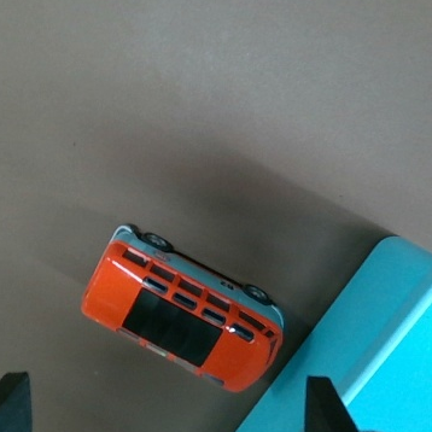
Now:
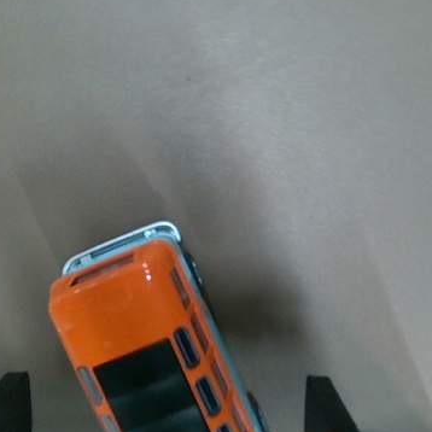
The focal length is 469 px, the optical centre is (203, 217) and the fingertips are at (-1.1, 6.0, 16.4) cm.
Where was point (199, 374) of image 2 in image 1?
[171, 293]
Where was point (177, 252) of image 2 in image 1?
[129, 240]
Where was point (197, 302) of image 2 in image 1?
[156, 258]
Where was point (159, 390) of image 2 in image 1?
[155, 314]
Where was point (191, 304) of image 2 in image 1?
[149, 262]
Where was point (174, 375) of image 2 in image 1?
[156, 302]
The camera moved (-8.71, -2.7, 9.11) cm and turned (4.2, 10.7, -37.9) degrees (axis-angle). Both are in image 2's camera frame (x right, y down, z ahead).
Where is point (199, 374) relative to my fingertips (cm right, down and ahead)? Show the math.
Same point in image 1: (171, 293)
Lens distortion: small
Without the rotation = (171, 293) rotated by (-4.2, -10.7, 37.9) degrees = (32, 263)
Parallax in x = 32 - 199 = -167 px
Pixels from centre = 32 - 203 = -171 px
Depth = (focal length * move right - pixels from centre * move ahead) / parallax = (469 * (-8.71) - (-171) * 9.11) / (-167) = (-4084.99 - (-1557.81)) / (-167) = -2527.18 / (-167) = 15.1 cm
Right of the camera = (x - centre x) * depth / focal length = (199 - 203) * 15.1 / 469 = -0.1 cm
Down from the camera = (y - centre y) * depth / focal length = (374 - 217) * 15.1 / 469 = 5.1 cm
From the fingertips = (right, down, depth) - fingertips = (-0.1, 5.1, 15.1) - (-1.1, 6.0, 16.4) = (1.0, -0.9, -1.3) cm
Would closing now pinch that exact spot? maybe
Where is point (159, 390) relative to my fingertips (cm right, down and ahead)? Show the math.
Same point in image 1: (155, 314)
Lens distortion: small
Without the rotation = (155, 314) rotated by (-4.2, -10.7, 37.9) degrees = (4, 271)
Parallax in x = 4 - 159 = -155 px
Pixels from centre = 4 - 203 = -199 px
Depth = (focal length * move right - pixels from centre * move ahead) / parallax = (469 * (-8.71) - (-199) * 9.11) / (-155) = (-4084.99 - (-1812.89)) / (-155) = -2272.1 / (-155) = 14.7 cm
Right of the camera = (x - centre x) * depth / focal length = (159 - 203) * 14.7 / 469 = -1.4 cm
Down from the camera = (y - centre y) * depth / focal length = (390 - 217) * 14.7 / 469 = 5.4 cm
From the fingertips = (right, down, depth) - fingertips = (-1.4, 5.4, 14.7) - (-1.1, 6.0, 16.4) = (-0.3, -0.6, -1.7) cm
Would closing now pinch that exact spot? yes
